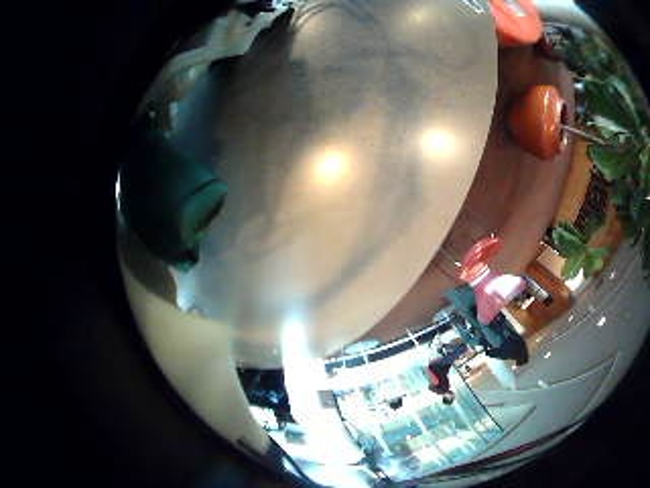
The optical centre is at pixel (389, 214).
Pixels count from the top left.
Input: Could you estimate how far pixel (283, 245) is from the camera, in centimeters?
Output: 7.0 centimeters
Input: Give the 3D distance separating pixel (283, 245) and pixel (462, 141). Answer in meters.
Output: 0.118 meters
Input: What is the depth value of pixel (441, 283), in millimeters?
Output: 1855 millimeters
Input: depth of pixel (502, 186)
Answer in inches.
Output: 55.5 inches
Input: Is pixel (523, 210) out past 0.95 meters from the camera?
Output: yes
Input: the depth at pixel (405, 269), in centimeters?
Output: 12.0 centimeters
